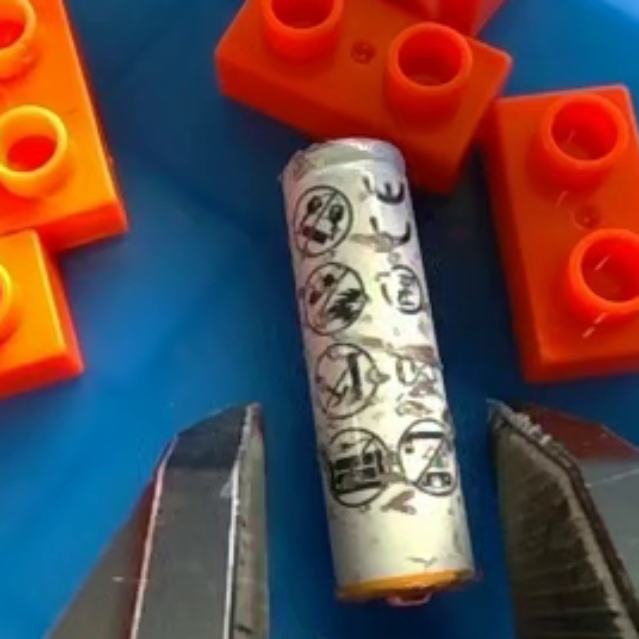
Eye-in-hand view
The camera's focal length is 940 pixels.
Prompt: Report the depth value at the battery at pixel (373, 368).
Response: 10.0 centimeters.

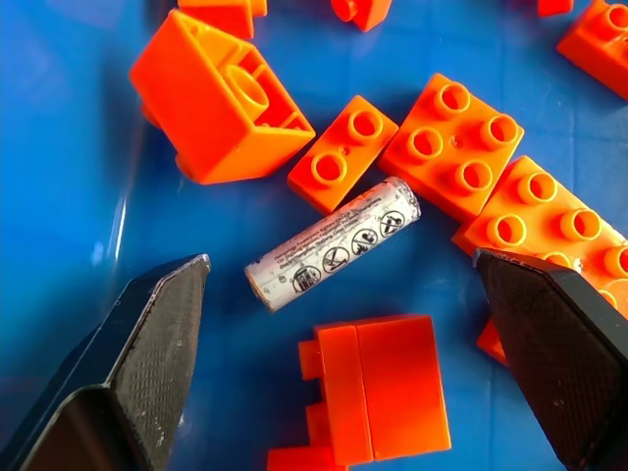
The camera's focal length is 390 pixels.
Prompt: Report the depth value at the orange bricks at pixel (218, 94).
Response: 8.6 centimeters.

